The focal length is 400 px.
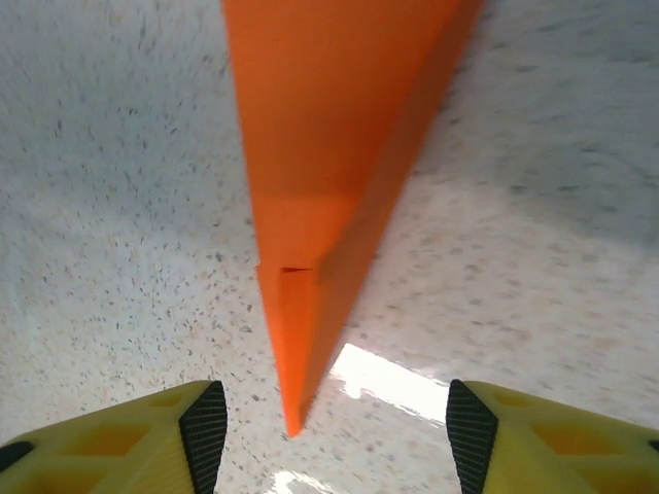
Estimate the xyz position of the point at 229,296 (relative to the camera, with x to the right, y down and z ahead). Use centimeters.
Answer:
(-5.1, 2.3, 20.3)

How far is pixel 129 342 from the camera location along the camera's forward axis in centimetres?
24.4

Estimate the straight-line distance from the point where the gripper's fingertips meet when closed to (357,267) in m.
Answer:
0.079

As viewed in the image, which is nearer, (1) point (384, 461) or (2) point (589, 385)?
(2) point (589, 385)

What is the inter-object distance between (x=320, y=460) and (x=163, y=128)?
7.21 inches

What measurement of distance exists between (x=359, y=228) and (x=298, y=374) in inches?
2.88

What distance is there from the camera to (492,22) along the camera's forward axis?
0.133 meters

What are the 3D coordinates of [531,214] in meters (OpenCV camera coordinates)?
(0.069, -0.013, 0.138)

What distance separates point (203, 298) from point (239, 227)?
0.153ft

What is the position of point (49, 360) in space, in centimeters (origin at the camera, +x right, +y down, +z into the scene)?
(-20.2, 7.9, 28.7)

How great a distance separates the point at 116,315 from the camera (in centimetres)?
24.4

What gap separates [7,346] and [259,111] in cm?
29.0

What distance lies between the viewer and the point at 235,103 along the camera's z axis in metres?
0.182

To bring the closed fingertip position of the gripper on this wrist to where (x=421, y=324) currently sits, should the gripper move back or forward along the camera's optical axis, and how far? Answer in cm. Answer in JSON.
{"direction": "forward", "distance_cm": 6.9}

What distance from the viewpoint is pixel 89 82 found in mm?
221

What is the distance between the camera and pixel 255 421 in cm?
20.9

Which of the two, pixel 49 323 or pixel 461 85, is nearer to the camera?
pixel 461 85

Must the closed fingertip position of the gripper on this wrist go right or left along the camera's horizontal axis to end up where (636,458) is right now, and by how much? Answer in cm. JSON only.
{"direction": "right", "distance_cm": 4.2}

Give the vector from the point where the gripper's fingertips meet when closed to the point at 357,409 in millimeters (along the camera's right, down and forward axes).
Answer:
(11, 37, 88)

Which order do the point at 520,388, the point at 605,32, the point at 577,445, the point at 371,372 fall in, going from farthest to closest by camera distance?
the point at 371,372 > the point at 520,388 > the point at 605,32 > the point at 577,445

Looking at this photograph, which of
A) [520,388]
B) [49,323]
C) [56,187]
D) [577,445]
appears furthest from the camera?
[49,323]

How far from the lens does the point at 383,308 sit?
0.550 feet

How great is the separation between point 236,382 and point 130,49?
0.590 feet

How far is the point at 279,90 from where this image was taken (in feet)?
0.559

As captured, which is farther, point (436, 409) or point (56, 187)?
point (56, 187)

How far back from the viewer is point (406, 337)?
165 millimetres

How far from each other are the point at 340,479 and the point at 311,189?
0.138m
